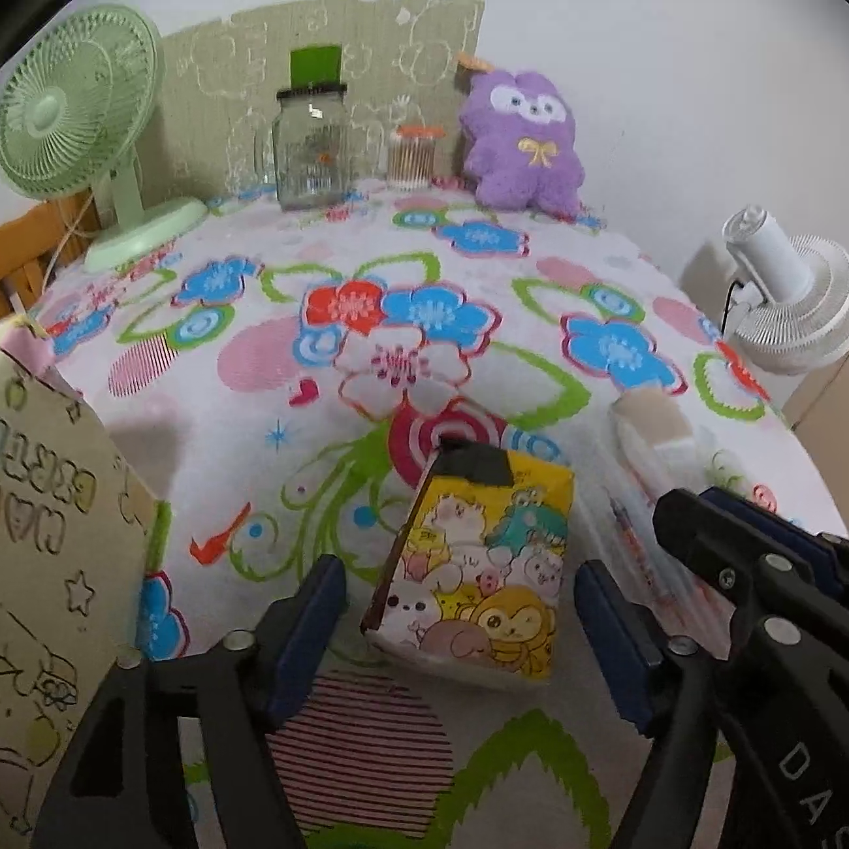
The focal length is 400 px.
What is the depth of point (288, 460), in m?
0.15
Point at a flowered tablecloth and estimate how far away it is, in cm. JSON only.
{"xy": [205, 418], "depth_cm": 16.1}
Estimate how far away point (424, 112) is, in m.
0.37
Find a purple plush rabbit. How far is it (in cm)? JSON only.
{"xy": [522, 156], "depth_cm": 32.7}
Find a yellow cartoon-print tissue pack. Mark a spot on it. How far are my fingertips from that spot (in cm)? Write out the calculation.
Where the fingertips would meet: pixel (456, 561), depth ≈ 13.1 cm
Yellow cartoon-print tissue pack: pixel (486, 575), depth ≈ 10.7 cm
Ahead = object depth − fingertip depth = 10.7 − 13.1 = -2.4 cm
Right of the fingertips ≈ 0.8 cm
Down from the fingertips ≈ -0.2 cm
Total distance = √(ahead² + right² + down²) = √((-2.4)² + 0.8² + (-0.2)²) = 2.5 cm
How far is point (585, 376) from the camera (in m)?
0.20
